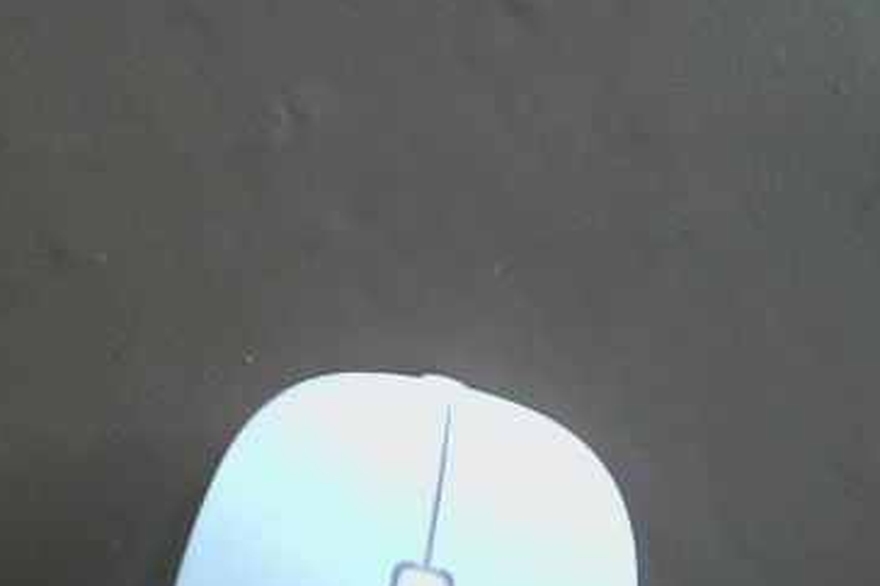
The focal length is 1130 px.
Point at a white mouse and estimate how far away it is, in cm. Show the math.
Position in the image: (406, 582)
Endpoints: (183, 562), (633, 562)
Size in pixels = 633 - 183 = 450 px
True size ~ 5.0 cm
Distance from the camera = focal length * true size / size in pixels = 1130 * 5.0 / 450 = 12.6 cm
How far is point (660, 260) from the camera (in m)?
0.151
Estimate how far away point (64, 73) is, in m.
0.146
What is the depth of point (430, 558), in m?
0.124
